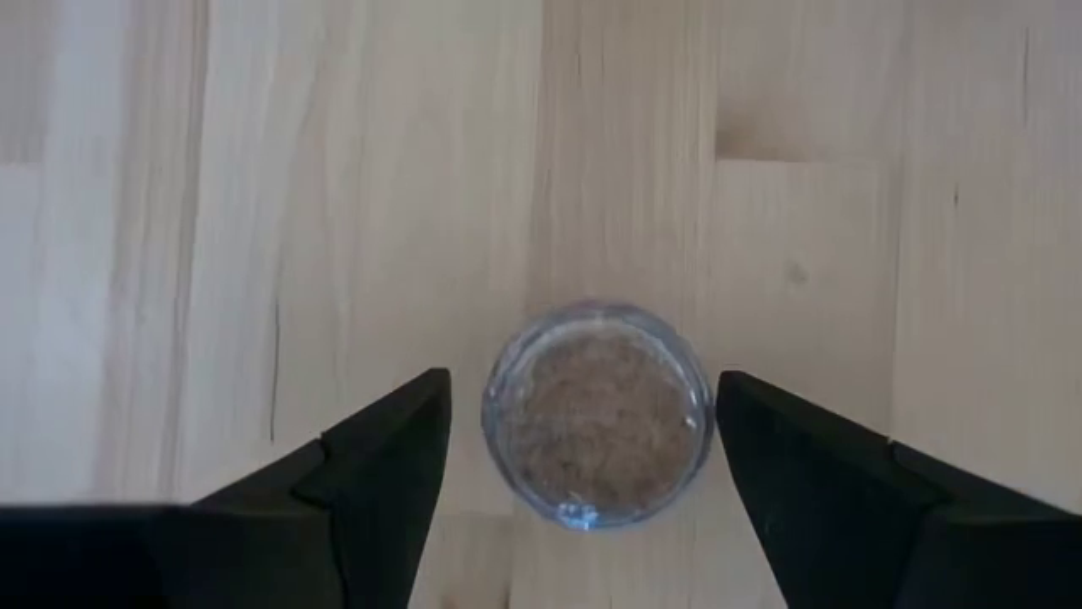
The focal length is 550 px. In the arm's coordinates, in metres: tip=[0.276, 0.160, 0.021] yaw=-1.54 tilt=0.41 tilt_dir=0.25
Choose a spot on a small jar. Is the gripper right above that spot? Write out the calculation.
Small jar: at (595, 411)
Going straight down, the gripper lands at: (591, 395)
Offset right in the image ≈ 0.001 m
Offset up in the image ≈ 0.000 m
Image right, in the arm's axes = (cos(yaw), sin(yaw)) = (cos(-1.54), sin(-1.54)) = (0.031, -1.000)
Image up, in the arm's axes = (-sin(yaw), cos(yaw)) = (1.000, 0.031)
Move = offset right * image right + offset up * image up = 0.001 * (0.031, -1.000) + 0.000 * (1.000, 0.031) = (0.000, -0.001) m
Target = tip + move = (0.276, 0.160) + (0.000, -0.001) = (0.276, 0.159) m
Length of the move = sqrt(0.000^2 + (-0.001)^2) = 0.001 m
Lined up (within 0.02 m)? 0.001 < 0.02, so yes
